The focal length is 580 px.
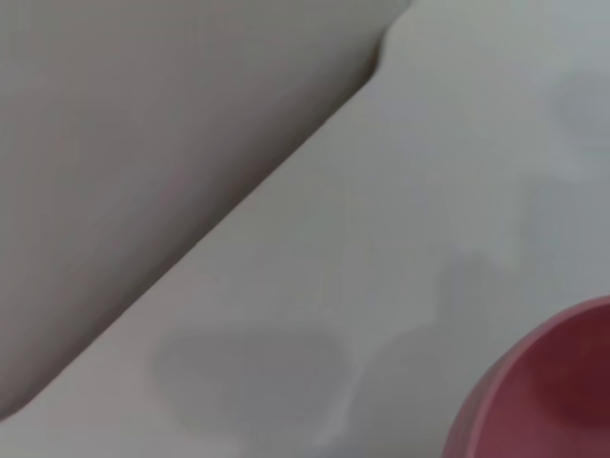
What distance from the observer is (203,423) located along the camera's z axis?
0.985 ft

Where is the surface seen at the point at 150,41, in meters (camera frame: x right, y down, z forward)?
(-0.069, -0.089, 0.273)

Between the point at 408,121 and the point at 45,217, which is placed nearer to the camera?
the point at 45,217

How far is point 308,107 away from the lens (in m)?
0.399

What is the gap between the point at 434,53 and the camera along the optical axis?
1.357 ft

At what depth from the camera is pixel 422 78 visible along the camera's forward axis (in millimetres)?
403

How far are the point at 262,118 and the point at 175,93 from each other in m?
0.079

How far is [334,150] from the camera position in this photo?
0.381 m

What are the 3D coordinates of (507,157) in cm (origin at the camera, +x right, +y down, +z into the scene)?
(12.9, -4.6, 36.2)

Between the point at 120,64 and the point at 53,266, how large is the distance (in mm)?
114

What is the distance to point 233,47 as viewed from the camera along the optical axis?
1.034 ft

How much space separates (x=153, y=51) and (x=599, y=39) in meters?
0.305

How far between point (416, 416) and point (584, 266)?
0.125 meters

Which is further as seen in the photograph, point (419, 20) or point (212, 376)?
point (419, 20)

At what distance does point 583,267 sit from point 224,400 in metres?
0.206

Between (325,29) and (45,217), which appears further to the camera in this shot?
(325,29)

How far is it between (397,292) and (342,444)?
0.284 ft

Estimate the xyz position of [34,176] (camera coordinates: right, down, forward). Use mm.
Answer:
(-120, -25, 268)

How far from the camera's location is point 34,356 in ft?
1.109

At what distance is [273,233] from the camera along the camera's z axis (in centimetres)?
35.3

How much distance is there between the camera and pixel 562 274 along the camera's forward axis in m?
0.319
